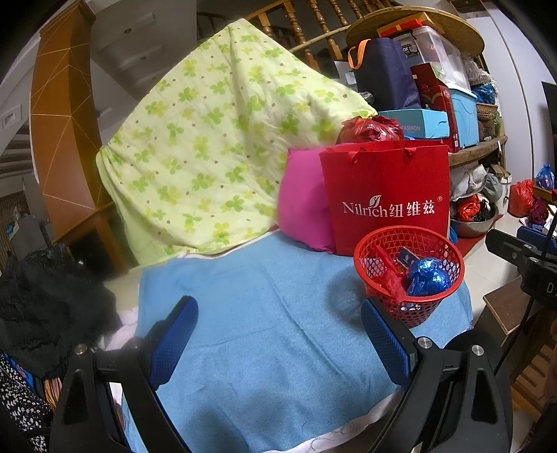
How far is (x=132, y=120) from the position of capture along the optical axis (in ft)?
3.002

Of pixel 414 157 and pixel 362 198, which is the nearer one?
pixel 414 157

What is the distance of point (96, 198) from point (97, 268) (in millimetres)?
393

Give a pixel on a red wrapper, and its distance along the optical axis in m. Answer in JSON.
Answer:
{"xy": [390, 279], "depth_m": 0.325}

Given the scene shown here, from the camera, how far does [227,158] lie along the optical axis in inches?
45.13

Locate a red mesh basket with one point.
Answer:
[376, 244]

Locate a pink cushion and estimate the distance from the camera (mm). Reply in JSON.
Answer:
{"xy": [301, 202], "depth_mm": 745}

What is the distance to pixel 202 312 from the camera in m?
0.601

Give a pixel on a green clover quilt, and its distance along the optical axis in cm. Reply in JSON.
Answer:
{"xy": [212, 153], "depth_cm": 111.5}

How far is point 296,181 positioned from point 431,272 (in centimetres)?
59.7

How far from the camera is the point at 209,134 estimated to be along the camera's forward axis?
1082mm

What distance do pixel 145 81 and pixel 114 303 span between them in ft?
12.830

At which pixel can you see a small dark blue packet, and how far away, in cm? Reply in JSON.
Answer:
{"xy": [406, 257], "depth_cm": 43.1}

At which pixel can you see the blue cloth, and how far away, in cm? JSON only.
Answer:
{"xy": [265, 314], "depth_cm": 53.6}

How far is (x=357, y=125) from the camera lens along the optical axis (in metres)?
0.616

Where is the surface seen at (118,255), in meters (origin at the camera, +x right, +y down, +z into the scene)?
(-0.865, 0.106, 0.918)

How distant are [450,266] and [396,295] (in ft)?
0.634

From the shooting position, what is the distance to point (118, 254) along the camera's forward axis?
0.918 m

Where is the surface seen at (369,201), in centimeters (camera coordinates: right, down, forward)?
(23.7, -8.9, 50.4)

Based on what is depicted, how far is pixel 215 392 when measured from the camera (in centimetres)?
34.2

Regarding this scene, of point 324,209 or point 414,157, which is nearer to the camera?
point 414,157

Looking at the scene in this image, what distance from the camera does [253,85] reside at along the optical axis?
0.903 metres
